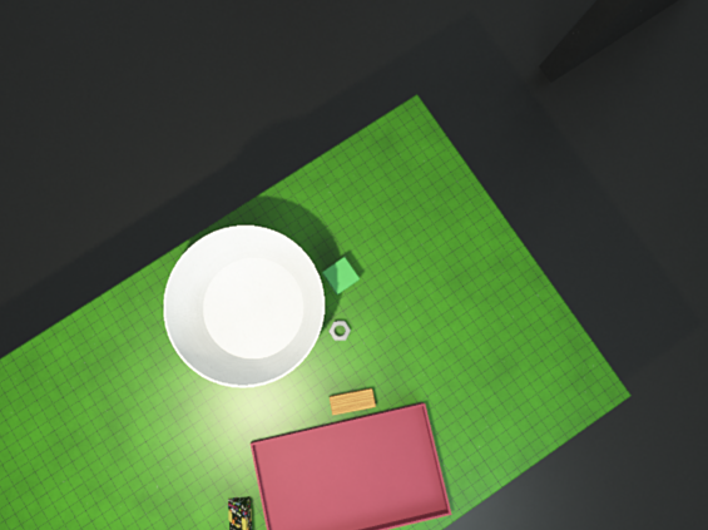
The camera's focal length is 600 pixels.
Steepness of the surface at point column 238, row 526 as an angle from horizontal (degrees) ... 60
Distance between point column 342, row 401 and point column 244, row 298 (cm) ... 25
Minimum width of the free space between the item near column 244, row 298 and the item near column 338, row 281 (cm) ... 3
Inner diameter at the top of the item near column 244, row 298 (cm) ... 24
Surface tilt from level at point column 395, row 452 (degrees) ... 0
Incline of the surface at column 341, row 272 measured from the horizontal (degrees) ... 0
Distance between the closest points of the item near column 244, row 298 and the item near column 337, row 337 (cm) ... 5
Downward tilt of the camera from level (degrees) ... 83
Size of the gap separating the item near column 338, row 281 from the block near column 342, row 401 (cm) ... 17
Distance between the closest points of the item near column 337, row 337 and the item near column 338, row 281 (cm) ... 5
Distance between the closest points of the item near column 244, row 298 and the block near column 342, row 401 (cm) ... 10
